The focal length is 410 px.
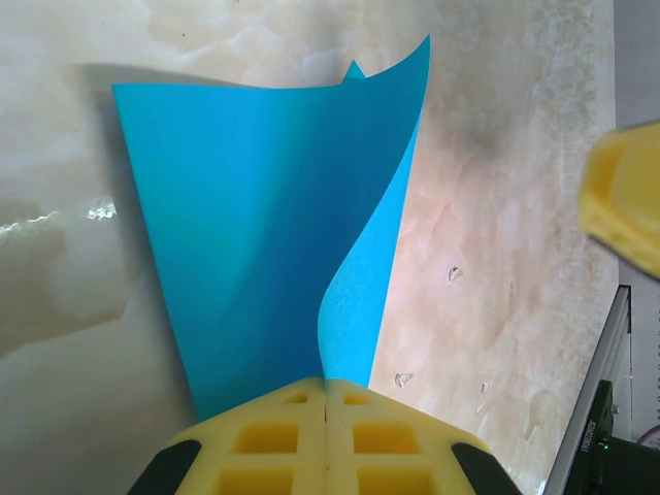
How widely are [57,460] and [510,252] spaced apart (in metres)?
0.22

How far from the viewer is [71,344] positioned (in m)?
0.07

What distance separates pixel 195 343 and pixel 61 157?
4.2 cm

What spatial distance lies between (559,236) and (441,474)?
296mm

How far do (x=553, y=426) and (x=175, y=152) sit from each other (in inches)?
13.74

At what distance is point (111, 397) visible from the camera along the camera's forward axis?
74 mm

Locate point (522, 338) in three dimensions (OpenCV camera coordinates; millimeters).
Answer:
(121, 54, 246)

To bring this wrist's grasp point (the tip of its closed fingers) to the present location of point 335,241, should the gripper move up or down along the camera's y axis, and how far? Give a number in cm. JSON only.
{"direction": "up", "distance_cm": 3.6}

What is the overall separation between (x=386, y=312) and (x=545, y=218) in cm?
19.0

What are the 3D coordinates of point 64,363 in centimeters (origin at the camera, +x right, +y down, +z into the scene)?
(-4.4, 1.9, 6.8)

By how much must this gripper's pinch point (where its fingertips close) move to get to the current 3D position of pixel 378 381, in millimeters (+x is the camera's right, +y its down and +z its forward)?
(18, 10, 43)

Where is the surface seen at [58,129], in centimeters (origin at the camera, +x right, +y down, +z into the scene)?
(-4.3, -2.0, 6.6)

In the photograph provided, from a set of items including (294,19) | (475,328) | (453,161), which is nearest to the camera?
(294,19)

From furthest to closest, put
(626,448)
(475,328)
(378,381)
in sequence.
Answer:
(626,448) > (475,328) > (378,381)

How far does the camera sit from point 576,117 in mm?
328

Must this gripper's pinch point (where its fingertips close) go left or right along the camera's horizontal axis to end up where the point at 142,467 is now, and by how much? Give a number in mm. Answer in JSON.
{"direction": "left", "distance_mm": 36}

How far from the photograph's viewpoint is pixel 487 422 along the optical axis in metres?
0.21

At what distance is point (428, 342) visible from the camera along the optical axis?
0.528ft

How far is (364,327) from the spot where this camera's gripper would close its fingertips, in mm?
20

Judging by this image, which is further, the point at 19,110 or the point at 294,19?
the point at 294,19

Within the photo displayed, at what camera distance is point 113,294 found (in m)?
0.07

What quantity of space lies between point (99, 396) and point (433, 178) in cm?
13.2

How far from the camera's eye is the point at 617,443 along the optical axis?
0.36 metres

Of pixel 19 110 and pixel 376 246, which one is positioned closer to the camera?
pixel 19 110

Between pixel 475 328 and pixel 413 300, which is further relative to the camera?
pixel 475 328

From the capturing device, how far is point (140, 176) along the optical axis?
0.242ft

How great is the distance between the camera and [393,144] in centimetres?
9.8
